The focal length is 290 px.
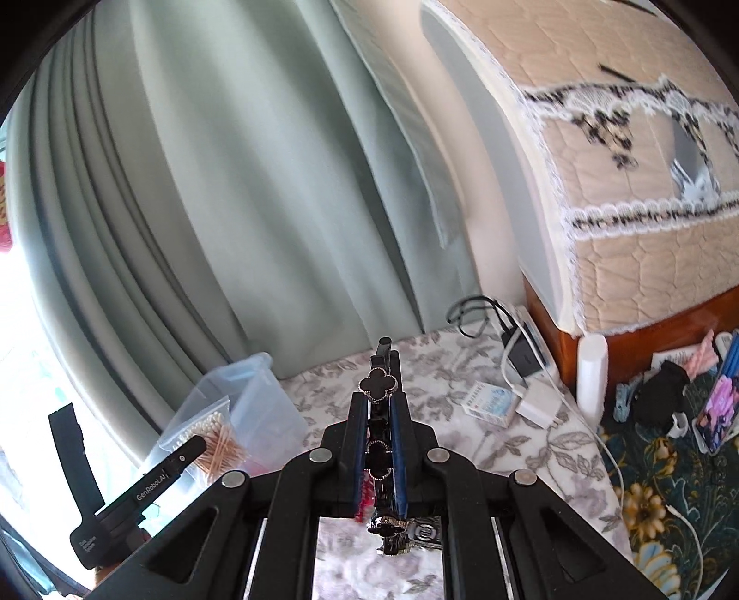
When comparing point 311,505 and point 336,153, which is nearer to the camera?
point 311,505

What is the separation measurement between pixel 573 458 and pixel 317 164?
532mm

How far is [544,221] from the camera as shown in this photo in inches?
10.21

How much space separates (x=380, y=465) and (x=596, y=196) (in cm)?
31.9

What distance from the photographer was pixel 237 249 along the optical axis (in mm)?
472

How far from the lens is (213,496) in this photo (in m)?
0.05

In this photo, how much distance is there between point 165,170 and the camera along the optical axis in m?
0.39

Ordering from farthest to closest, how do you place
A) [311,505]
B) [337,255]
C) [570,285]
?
1. [337,255]
2. [570,285]
3. [311,505]

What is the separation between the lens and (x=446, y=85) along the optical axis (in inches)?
12.54

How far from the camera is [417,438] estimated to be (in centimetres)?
8.6

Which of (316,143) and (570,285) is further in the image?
(316,143)

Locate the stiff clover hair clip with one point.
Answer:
(380, 393)

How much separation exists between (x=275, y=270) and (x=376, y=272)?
0.624 ft

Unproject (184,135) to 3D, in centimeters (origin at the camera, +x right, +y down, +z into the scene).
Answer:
(-34.5, -34.1, 34.0)

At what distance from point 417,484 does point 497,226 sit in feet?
1.60

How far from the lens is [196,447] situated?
14.6cm

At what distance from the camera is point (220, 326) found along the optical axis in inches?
23.43

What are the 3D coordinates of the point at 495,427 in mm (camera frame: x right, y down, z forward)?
(163, 139, 338)
